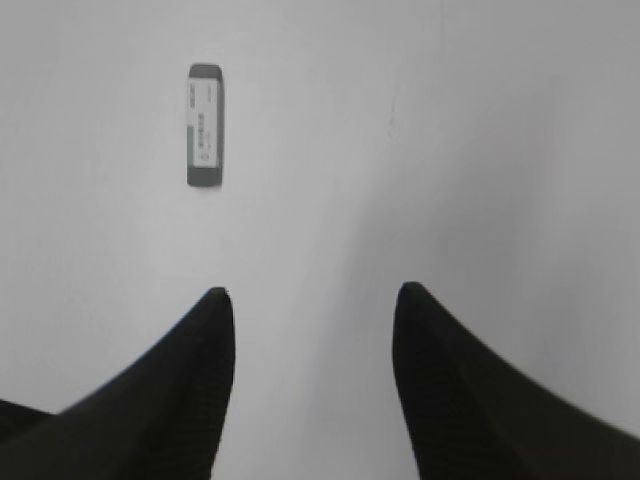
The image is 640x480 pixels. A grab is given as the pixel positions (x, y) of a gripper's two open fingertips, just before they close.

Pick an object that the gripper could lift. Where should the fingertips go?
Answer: [[170, 126], [242, 127]]

